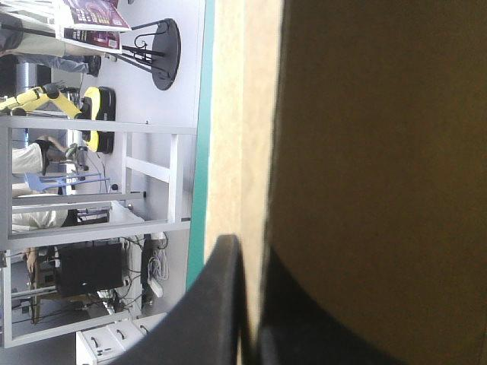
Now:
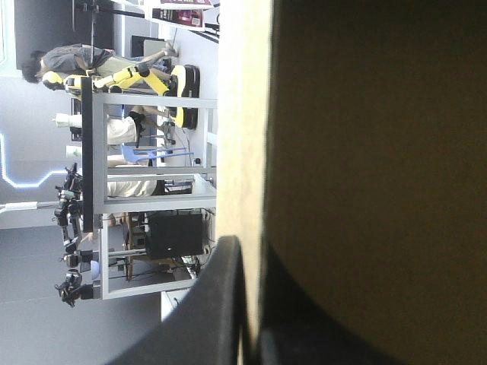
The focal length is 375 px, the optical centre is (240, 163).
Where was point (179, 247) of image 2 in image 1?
[95, 281]
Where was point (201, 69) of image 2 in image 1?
[117, 91]
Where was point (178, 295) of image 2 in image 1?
[95, 334]
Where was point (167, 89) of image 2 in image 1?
[79, 111]
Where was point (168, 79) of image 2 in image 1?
[80, 101]
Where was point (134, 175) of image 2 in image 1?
[41, 205]
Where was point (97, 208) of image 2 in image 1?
[0, 245]
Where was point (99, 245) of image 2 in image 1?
[1, 286]
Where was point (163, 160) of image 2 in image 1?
[74, 188]
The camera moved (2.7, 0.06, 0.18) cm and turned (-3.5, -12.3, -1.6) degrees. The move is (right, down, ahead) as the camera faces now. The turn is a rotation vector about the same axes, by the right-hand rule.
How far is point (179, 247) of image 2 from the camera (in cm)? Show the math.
Same point in image 1: (95, 281)
Lens distortion: small
Corrected for the turn = (95, 281) rotated by (3.5, 12.3, 1.6) degrees = (181, 248)
Disparity in x = 181 - 179 = 2 px, too small to triangulate
Depth: about 327.6 cm
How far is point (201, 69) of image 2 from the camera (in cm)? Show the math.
Same point in image 1: (117, 91)
Lens distortion: small
Corrected for the turn = (117, 91) rotated by (3.5, 12.3, 1.6) degrees = (203, 68)
Disparity in x = 203 - 201 = 2 px, too small to triangulate
Depth: about 350.3 cm
